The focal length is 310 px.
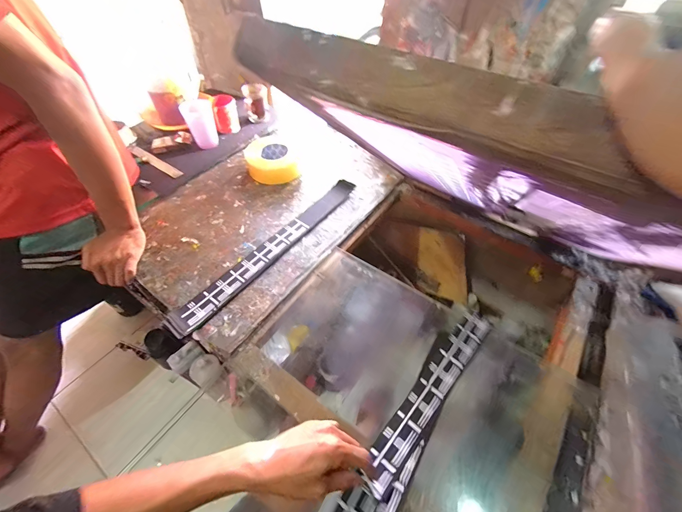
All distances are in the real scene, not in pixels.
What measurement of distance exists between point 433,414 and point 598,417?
245 mm

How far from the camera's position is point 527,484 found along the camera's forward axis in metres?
0.426

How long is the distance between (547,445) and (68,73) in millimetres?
884

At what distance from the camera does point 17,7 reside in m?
0.420

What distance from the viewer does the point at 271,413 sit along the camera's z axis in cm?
45.8

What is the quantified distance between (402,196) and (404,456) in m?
0.575

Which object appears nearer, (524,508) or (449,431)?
(524,508)

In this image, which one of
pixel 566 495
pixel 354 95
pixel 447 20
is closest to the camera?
pixel 354 95

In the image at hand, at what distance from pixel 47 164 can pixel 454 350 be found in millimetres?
773

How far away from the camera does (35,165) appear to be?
1.743 ft

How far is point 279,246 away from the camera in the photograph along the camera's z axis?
653mm

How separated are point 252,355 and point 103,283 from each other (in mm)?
362

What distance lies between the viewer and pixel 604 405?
0.466 metres

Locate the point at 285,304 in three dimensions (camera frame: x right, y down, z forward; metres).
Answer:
(-0.105, 0.091, 0.575)

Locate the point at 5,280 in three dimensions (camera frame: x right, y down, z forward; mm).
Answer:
(-664, 48, 606)

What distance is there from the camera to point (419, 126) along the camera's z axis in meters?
0.202

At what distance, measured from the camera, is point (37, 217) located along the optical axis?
0.576m

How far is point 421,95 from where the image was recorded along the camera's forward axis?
0.195 metres

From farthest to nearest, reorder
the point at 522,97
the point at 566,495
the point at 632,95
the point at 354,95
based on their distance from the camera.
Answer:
the point at 566,495
the point at 354,95
the point at 522,97
the point at 632,95

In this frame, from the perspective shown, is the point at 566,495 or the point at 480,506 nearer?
the point at 566,495

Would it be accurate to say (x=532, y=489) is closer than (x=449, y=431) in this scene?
Yes

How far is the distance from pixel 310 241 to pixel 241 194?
23.9 centimetres

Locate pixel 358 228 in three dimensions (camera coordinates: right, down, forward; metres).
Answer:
(0.039, -0.062, 0.707)
